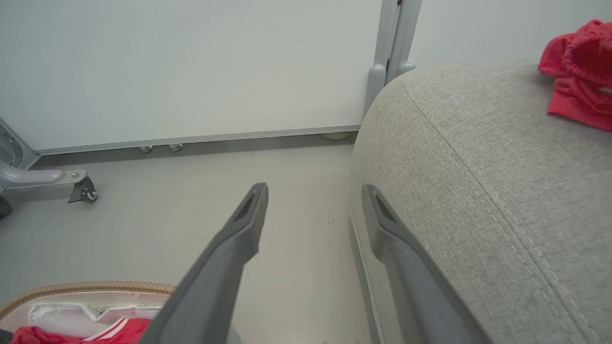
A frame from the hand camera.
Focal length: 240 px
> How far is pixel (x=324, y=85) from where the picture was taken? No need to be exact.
about 22 inches
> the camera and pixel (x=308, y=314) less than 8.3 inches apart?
no
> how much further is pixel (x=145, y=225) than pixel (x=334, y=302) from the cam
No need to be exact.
about 5 inches
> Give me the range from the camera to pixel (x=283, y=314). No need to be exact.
about 16 inches
